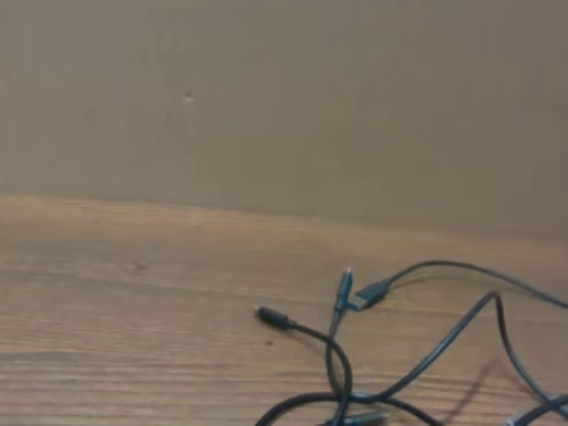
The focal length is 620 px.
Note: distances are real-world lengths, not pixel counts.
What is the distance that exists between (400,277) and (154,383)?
0.26 meters

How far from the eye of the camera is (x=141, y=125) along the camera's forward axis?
593 mm

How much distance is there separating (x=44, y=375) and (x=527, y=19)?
20.65 inches

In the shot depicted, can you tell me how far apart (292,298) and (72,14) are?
0.32 m

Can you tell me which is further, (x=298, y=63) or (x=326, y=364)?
(x=298, y=63)

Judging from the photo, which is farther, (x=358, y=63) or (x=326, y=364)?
(x=358, y=63)

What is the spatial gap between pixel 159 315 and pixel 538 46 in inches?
17.25

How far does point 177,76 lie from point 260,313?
0.824 feet

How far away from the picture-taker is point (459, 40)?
60.7cm

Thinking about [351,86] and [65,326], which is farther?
[351,86]

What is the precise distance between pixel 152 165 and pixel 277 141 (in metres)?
0.13

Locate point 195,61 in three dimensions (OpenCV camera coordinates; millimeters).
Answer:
(-84, -143, 578)

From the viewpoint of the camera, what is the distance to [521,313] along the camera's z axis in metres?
0.54

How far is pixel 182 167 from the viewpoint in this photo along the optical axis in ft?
2.02

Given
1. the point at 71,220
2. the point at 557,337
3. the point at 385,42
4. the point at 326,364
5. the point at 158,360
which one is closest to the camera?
the point at 158,360

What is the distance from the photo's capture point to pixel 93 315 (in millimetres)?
430

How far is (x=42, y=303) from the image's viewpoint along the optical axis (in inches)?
16.97

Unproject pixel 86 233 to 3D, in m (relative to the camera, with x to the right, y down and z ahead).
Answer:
(-0.181, 0.019, 0.542)

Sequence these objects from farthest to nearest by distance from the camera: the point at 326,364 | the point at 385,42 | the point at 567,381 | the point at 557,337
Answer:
the point at 385,42 > the point at 557,337 > the point at 567,381 > the point at 326,364

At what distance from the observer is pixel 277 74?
1.950 feet

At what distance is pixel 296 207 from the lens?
2.131ft

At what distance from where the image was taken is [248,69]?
1.931ft

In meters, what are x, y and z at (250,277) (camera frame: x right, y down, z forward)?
(-0.029, 0.054, 0.518)
